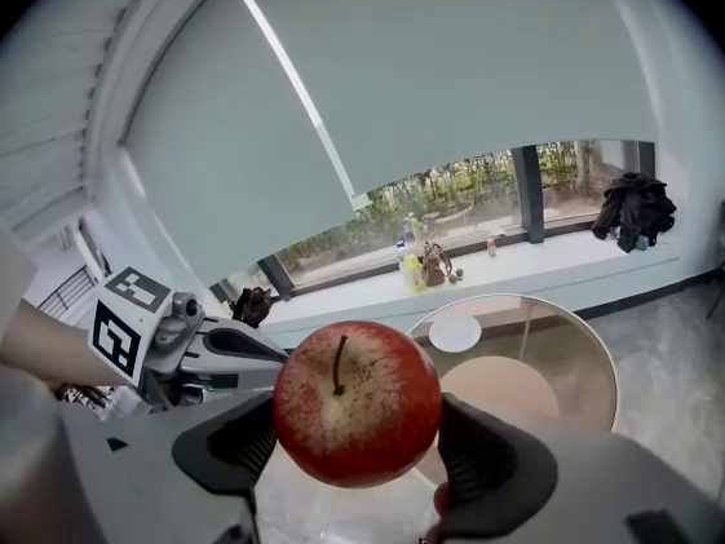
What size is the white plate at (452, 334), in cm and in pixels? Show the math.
True size ≈ 16.5 cm
Edge pixels: (429, 333), (480, 333)
Apparent size = 480 - 429 = 51 px
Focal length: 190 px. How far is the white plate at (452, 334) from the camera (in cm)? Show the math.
Depth = focal length · true size / apparent size = 190 · 16.5 / 51 = 61.5 cm
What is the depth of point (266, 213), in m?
1.144
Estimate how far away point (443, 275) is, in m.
0.954
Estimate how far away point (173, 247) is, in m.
1.610
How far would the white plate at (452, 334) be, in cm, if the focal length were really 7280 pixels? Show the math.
Depth = focal length · true size / apparent size = 7280 · 16.5 / 51 = 2355.3 cm
